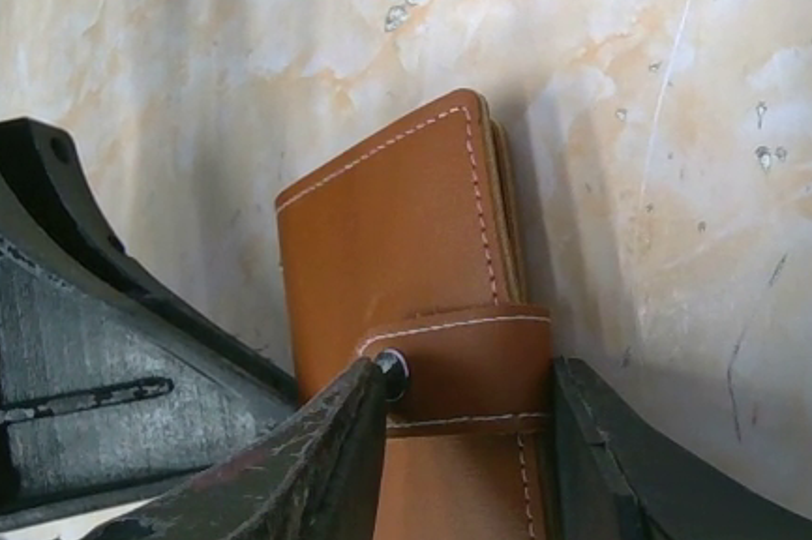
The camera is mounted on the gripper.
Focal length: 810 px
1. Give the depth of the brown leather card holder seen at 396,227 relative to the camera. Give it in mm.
164 millimeters
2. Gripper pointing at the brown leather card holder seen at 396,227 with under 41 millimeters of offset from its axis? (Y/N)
Y
